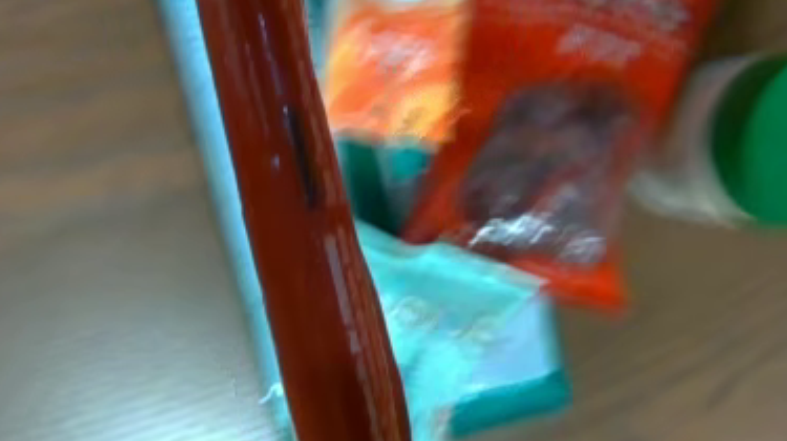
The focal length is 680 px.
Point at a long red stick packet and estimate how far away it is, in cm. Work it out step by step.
Location: (332, 343)
Edges: (256, 262), (355, 239)
Span in the image = √((355 - 256)² + (262 - 239)²) = 102 px
True span ≈ 1.1 cm
Distance from the camera = focal length × true span / span in the image = 680 × 1.1 / 102 = 7.3 cm
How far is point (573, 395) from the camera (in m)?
0.345
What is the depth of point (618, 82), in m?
0.266
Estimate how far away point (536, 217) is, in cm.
27.6
